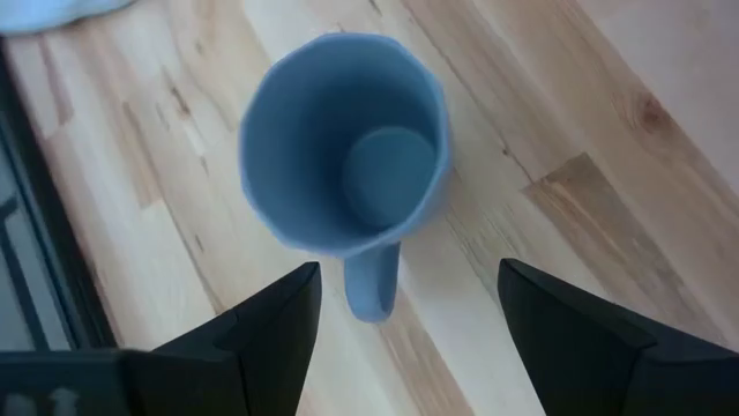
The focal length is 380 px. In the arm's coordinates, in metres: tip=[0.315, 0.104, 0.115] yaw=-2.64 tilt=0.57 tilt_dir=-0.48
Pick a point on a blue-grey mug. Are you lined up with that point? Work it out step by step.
Blue-grey mug: pixel (344, 156)
Going straight down, the gripper lands at: (459, 266)
Error right in the image ≈ -0.068 m
Error up in the image ≈ 0.069 m
Image right, in the arm's axes = (cos(yaw), sin(yaw)) = (cos(-2.64), sin(-2.64)) = (-0.877, -0.481)
Image up, in the arm's axes = (-sin(yaw), cos(yaw)) = (0.481, -0.877)
Move = error right × image right + error up × image up = -0.068 × (-0.877, -0.481) + 0.069 × (0.481, -0.877) = (0.093, -0.028) m
Goal = tip + move = (0.315, 0.104) + (0.093, -0.028) = (0.408, 0.076) m
Distance to move = √(0.093² + (-0.028)²) = 0.097 m
Lined up (within 0.02 m)? 0.097 ≥ 0.02, so no
